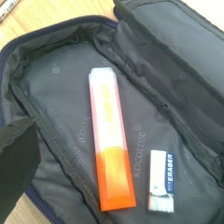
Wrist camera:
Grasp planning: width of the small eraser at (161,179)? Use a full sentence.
A grasp on the small eraser at (161,179) requires a jaw opening of about 17 mm.
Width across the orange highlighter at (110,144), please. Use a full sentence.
The orange highlighter at (110,144) has a width of 24 mm.
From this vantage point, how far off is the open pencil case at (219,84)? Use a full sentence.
Judging by eye, the open pencil case at (219,84) is 160 mm from the camera.
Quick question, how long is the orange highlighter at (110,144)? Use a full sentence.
Measured end to end, the orange highlighter at (110,144) is approximately 116 mm.
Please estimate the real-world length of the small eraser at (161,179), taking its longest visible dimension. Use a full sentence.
From one end to the other, the small eraser at (161,179) is roughly 43 mm.
